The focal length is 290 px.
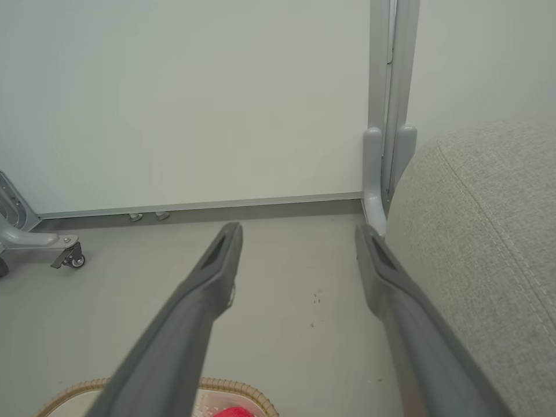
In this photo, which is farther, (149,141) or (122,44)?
(149,141)

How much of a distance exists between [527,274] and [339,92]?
0.476m

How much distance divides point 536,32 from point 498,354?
0.581 m

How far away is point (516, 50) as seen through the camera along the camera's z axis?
472 mm

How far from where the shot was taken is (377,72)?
1.726 feet

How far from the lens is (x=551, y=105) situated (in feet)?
1.692

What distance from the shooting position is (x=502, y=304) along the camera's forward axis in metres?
0.166

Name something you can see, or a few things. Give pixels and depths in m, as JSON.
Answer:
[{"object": "seat", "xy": [542, 243], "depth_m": 0.169}]

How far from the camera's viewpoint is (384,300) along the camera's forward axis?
0.079m

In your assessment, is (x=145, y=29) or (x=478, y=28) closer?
(x=478, y=28)

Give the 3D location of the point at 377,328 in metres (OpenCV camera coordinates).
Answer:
(0.171, 0.207, 0.484)

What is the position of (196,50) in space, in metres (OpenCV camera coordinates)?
(-0.154, -0.299, 0.537)

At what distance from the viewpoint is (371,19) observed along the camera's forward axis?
1.568 ft

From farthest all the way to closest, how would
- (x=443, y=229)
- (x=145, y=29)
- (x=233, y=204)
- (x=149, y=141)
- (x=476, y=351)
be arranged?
(x=233, y=204)
(x=149, y=141)
(x=145, y=29)
(x=443, y=229)
(x=476, y=351)

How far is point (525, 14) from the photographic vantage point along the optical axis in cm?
44.0

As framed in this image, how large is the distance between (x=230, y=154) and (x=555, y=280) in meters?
0.599

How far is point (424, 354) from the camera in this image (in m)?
0.061

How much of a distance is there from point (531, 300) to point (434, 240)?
0.097m
